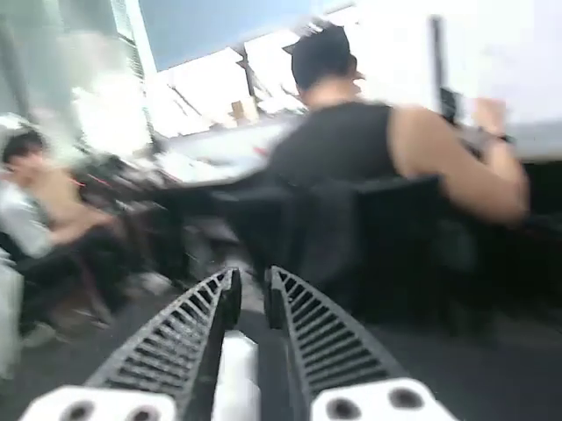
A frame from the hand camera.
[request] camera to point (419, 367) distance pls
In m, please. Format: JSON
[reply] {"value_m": 0.45}
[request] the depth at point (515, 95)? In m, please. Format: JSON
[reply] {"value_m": 1.51}
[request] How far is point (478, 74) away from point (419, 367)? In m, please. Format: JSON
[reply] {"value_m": 1.46}
